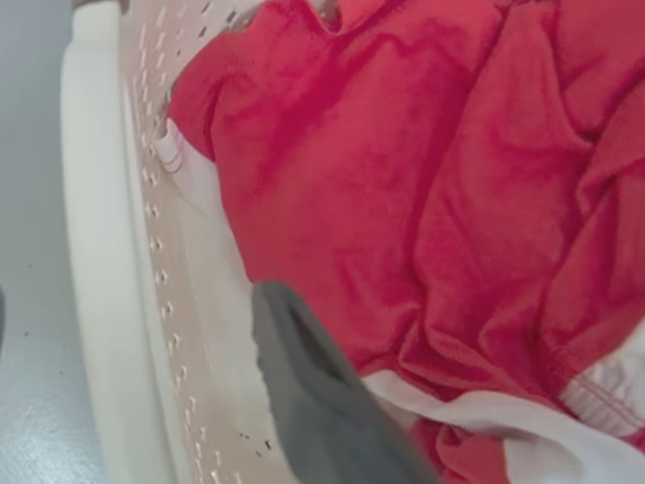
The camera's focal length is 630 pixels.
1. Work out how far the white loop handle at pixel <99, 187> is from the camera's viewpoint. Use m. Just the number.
0.091
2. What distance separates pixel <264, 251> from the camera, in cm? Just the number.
22.2
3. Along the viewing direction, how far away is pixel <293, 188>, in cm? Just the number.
22.1
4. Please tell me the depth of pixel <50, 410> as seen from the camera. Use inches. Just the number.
8.8
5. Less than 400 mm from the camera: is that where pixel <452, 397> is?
yes
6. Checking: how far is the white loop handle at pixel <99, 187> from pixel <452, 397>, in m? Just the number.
0.159
